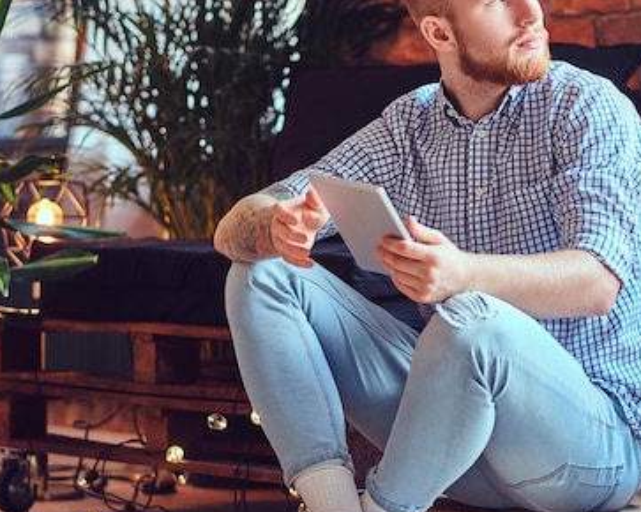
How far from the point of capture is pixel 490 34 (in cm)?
330

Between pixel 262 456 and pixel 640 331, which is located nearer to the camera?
pixel 640 331

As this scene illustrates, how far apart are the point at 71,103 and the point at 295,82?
75 centimetres

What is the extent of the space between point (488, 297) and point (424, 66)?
5.26 feet

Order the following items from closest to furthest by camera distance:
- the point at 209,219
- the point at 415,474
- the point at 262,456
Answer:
the point at 415,474 → the point at 262,456 → the point at 209,219

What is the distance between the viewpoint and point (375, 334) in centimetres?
333

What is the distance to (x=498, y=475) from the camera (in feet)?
10.6

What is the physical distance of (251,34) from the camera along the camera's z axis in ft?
16.6

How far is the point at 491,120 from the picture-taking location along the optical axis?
3.38m

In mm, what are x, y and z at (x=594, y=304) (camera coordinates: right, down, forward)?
(405, 72, 3080)

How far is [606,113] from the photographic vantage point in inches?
128

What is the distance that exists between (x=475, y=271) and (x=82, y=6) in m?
2.40

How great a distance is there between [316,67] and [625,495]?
5.59ft

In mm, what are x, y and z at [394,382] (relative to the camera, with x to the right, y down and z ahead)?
(119, 203, 3332)

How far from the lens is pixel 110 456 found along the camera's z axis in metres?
4.28

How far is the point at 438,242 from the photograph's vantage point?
117 inches

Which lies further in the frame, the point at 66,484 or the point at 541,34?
the point at 66,484

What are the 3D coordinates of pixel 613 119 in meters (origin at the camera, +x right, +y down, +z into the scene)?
(0.46, -0.21, 3.24)

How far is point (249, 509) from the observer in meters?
4.61

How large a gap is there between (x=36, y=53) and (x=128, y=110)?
1.63 metres

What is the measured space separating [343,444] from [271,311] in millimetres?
236

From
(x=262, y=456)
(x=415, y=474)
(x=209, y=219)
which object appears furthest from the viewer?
(x=209, y=219)

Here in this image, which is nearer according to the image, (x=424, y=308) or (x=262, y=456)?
(x=424, y=308)
